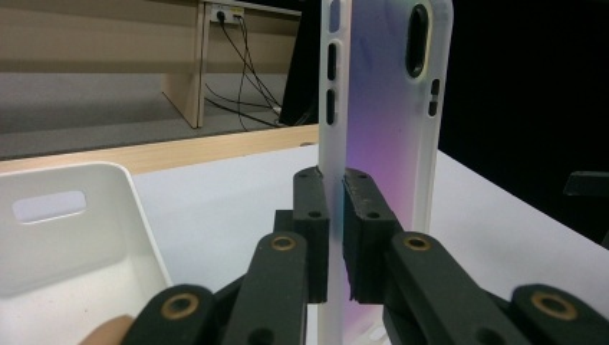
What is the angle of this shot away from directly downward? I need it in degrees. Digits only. 58
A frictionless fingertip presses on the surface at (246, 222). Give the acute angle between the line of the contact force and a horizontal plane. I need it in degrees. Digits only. 90
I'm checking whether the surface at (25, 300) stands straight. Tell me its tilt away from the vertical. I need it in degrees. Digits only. 86
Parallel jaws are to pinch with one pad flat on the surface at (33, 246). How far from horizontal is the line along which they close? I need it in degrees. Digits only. 10
